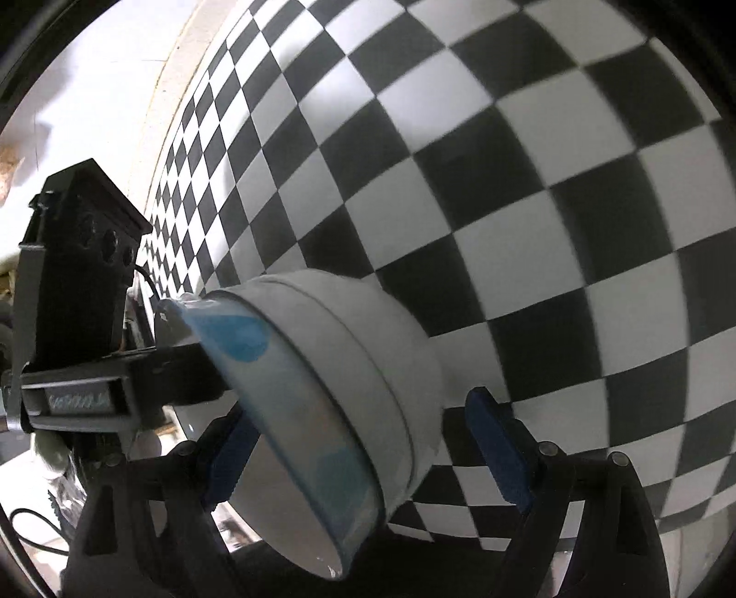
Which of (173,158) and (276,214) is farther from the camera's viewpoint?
(173,158)

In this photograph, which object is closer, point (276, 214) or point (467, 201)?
point (467, 201)

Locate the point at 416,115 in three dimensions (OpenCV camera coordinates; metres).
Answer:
(0.021, -0.083, 0.098)

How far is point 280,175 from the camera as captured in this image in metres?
0.156

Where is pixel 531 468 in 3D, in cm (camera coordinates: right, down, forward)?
(4.6, 4.4, 6.1)

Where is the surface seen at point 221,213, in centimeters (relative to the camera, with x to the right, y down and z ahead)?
(-12.6, -8.5, 21.2)

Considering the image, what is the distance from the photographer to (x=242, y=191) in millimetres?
185

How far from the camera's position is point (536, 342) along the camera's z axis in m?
0.097

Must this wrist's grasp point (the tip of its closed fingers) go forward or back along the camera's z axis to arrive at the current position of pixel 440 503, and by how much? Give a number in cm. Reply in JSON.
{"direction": "forward", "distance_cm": 2.4}

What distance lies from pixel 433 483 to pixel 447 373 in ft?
0.273

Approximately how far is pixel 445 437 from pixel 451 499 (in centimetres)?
5.4

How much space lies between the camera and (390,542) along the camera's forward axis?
0.194 m

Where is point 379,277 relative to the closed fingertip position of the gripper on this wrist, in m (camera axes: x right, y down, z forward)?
(0.005, -0.053, 0.005)

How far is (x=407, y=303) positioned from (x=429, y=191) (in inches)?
2.01

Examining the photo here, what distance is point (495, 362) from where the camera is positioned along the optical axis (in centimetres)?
11.0

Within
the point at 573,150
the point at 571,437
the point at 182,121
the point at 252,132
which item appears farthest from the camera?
the point at 182,121

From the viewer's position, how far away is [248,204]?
18.4cm

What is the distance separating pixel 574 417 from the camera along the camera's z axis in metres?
0.092

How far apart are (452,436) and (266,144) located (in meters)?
0.210

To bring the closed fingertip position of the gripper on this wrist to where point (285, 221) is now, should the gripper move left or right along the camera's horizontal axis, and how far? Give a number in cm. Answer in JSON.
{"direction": "left", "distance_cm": 5.1}

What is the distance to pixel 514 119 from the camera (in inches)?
3.00

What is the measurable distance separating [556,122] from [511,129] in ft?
0.061

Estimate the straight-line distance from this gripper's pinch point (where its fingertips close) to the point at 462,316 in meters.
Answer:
0.054

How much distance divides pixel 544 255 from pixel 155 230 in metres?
0.526

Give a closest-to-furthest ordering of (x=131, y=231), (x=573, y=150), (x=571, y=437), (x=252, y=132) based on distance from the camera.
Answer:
(x=573, y=150)
(x=571, y=437)
(x=131, y=231)
(x=252, y=132)

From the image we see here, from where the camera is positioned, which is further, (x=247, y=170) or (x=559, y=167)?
(x=247, y=170)

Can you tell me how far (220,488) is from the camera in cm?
6.5
